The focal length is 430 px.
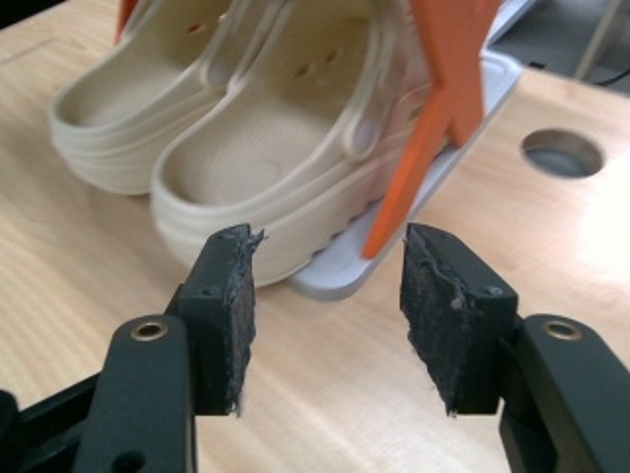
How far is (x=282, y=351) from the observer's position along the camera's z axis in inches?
8.40

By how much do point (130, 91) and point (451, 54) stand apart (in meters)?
0.208

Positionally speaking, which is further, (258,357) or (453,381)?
(258,357)

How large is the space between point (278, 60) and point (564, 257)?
0.194m

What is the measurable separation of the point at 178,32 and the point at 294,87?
101 millimetres

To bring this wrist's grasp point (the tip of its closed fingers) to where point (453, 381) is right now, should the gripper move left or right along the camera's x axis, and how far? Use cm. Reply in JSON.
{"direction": "right", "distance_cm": 2.2}

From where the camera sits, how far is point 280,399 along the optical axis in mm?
199

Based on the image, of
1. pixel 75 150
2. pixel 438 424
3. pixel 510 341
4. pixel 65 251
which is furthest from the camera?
pixel 65 251

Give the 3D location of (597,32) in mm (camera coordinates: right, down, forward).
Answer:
(864, -625, 1344)

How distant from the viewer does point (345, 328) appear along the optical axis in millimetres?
220

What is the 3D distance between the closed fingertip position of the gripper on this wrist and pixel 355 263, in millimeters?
118

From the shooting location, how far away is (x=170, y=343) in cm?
6.5

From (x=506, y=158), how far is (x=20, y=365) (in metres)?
0.314

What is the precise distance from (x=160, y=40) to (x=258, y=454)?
267mm

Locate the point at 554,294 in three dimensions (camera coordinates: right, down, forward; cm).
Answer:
(12.3, 3.0, 22.6)

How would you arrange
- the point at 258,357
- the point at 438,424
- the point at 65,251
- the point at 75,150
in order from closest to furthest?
the point at 438,424
the point at 258,357
the point at 75,150
the point at 65,251

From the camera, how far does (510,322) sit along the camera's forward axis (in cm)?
7.4

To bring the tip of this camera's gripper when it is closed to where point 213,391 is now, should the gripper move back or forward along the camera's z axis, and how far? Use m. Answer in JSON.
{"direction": "back", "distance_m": 0.037}

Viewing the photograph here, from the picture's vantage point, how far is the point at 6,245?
10.47 inches

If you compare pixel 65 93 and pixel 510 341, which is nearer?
pixel 510 341

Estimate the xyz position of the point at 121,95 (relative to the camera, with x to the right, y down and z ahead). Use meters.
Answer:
(-0.129, -0.094, 0.278)

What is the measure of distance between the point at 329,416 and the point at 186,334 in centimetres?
14.5

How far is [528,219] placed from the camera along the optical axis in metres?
0.257

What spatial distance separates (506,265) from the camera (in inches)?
9.39

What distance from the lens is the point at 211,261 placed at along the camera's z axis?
8.4 centimetres

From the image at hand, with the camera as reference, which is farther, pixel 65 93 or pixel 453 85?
pixel 65 93

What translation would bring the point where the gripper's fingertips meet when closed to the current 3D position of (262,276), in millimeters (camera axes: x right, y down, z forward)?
(-29, 14, 100)
